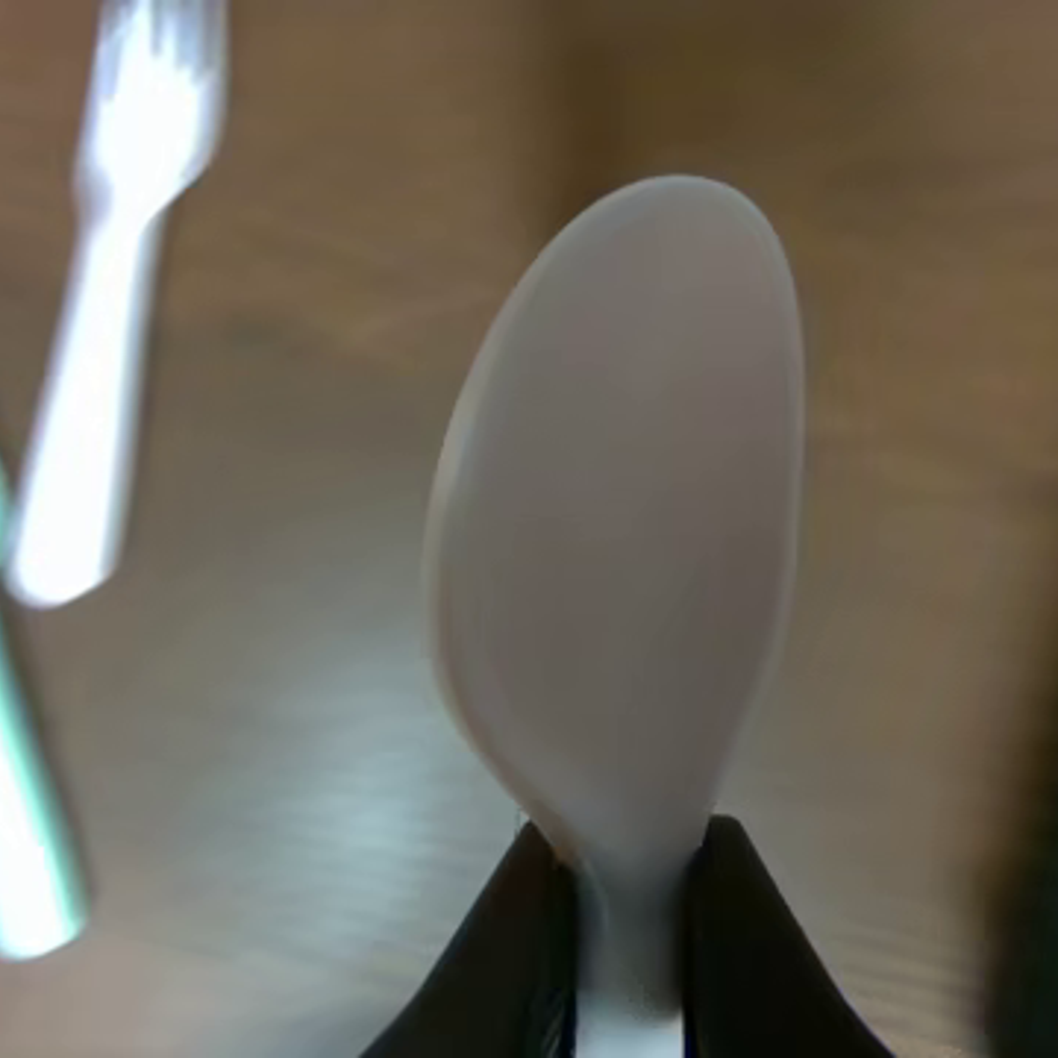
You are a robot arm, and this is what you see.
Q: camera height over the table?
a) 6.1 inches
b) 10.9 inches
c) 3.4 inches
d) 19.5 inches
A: b) 10.9 inches
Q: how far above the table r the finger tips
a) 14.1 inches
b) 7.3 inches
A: b) 7.3 inches
